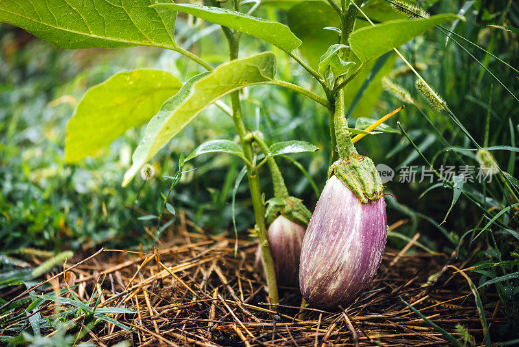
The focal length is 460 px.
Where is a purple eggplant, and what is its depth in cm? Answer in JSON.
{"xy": [340, 247], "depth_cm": 43.6}
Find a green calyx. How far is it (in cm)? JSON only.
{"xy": [353, 161], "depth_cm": 44.6}
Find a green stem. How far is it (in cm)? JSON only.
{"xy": [256, 198], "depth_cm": 50.5}
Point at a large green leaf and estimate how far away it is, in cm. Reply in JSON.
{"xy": [199, 101], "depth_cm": 39.8}
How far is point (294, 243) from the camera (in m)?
0.516
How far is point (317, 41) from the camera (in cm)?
58.1
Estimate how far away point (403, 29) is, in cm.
38.8
